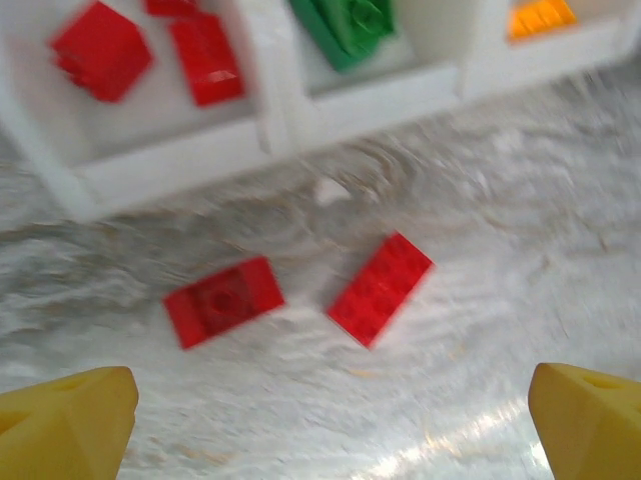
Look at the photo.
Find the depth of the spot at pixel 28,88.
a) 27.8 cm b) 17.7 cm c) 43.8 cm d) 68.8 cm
b)
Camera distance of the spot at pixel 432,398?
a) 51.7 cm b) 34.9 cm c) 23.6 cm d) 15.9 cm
c)
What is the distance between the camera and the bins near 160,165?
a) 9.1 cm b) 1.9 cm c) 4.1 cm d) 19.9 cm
d)
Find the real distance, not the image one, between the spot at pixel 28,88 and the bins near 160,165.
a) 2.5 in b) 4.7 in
a)
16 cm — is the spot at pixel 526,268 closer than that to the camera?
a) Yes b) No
b)
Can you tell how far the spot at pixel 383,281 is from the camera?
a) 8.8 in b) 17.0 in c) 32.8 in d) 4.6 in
a)
